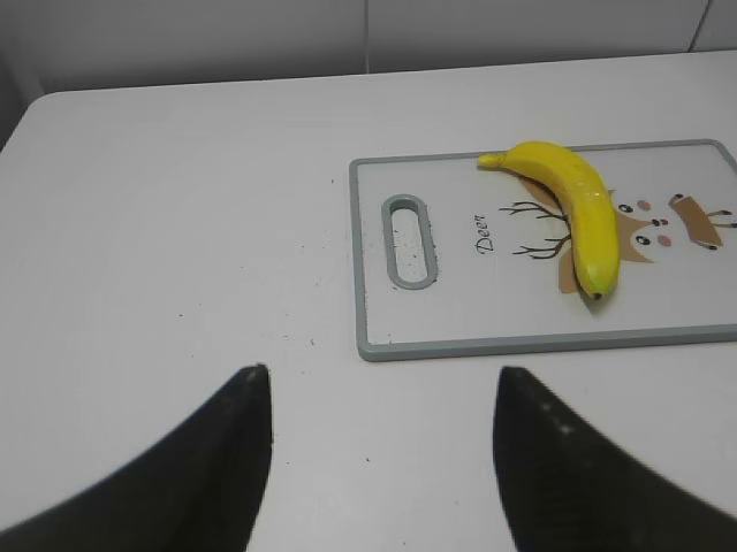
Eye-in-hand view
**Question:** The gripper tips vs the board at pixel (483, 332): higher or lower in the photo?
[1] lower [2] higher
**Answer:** 1

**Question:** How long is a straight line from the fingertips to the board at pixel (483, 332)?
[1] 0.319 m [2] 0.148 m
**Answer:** 1

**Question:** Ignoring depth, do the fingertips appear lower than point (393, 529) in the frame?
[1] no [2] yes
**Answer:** 1

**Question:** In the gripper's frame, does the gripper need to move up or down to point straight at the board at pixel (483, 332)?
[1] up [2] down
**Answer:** 2

